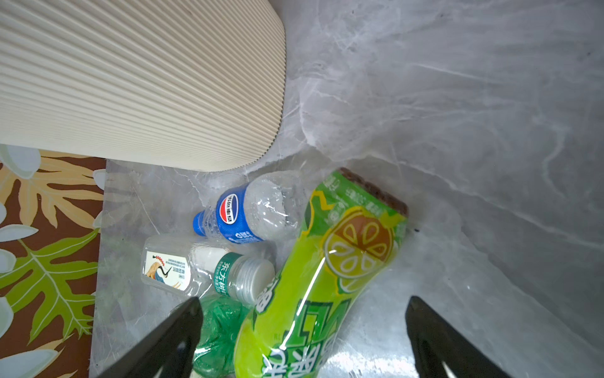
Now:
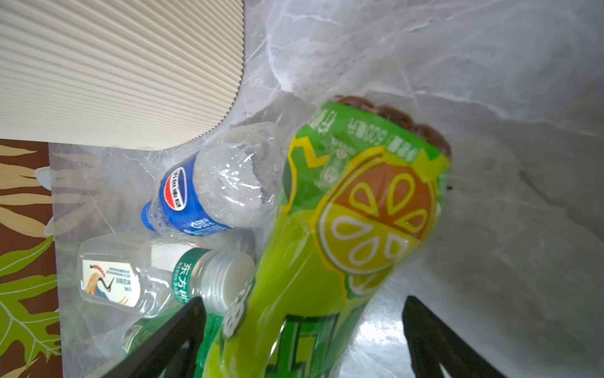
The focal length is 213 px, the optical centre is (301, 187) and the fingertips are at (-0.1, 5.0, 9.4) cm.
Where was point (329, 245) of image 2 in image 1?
[329, 258]
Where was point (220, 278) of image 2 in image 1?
[251, 275]
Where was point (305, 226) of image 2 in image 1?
[316, 245]
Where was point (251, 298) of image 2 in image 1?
[277, 288]
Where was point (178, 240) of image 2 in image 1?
[220, 245]
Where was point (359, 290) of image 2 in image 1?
[346, 288]
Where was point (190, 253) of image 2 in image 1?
[228, 255]
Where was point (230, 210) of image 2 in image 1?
[267, 228]
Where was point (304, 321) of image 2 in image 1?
[310, 304]
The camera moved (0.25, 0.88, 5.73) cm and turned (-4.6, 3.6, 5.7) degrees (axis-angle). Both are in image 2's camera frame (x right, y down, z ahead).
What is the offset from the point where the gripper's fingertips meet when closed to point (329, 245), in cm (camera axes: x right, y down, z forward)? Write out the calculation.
In image 1: (329, 258)
Lens distortion: small
With the camera's turn undone = (329, 258) rotated by (4.6, -3.6, -5.7) degrees = (321, 237)
Parallax in x = 321 − 329 = -8 px, too small to triangulate
Estimated depth ≈ 7.4 cm
Right of the camera = (x − centre x) × depth ÷ focal length = (329 − 301) × 7.4 ÷ 213 = 1.0 cm
Down from the camera = (y − centre y) × depth ÷ focal length = (245 − 187) × 7.4 ÷ 213 = 2.0 cm
Offset = (right, down, depth) − fingertips = (1.0, 2.0, 7.4) − (-0.1, 5.0, 9.4) = (1.1, -3.0, -2.0) cm
Is that point where the fingertips would close? no
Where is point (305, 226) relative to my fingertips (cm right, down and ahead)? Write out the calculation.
In image 1: (316, 245)
Lens distortion: small
With the camera's turn undone = (316, 245) rotated by (4.6, -3.6, -5.7) degrees = (307, 226)
Parallax in x = 307 − 305 = 2 px, too small to triangulate
Estimated depth ≈ 7.9 cm
Right of the camera ≈ 0.1 cm
Down from the camera ≈ 1.3 cm
Offset = (right, down, depth) − fingertips = (0.1, 1.3, 7.9) − (-0.1, 5.0, 9.4) = (0.2, -3.7, -1.5) cm
Is that point where the fingertips would close? no
